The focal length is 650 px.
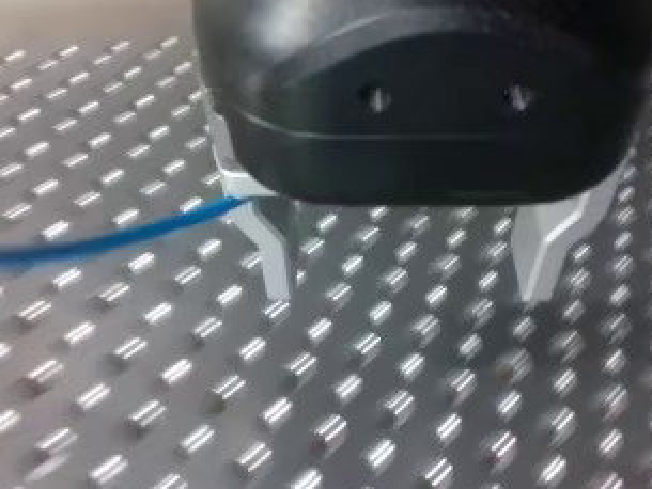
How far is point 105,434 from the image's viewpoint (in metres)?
0.155

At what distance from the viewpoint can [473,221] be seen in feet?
0.746

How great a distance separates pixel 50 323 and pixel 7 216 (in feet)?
0.147

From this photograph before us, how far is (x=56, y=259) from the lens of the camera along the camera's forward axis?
0.627 feet

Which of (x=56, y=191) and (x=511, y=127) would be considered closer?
(x=511, y=127)

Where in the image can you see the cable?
(56, 246)

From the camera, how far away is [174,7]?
305 mm

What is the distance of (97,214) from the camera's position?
0.206m

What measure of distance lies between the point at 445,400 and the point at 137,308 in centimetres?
8.8

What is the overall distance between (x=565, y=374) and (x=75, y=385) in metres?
0.133

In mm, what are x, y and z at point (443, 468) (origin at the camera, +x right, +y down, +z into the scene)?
(29, 56, 160)

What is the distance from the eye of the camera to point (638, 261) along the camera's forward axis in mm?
224

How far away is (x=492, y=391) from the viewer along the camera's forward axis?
178 mm

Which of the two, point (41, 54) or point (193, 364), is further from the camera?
point (41, 54)

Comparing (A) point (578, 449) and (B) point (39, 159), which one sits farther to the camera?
(B) point (39, 159)

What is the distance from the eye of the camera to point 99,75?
0.258 m

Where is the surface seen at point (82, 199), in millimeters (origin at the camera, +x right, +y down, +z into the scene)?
(-77, -14, 210)

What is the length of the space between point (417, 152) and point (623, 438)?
0.426 feet
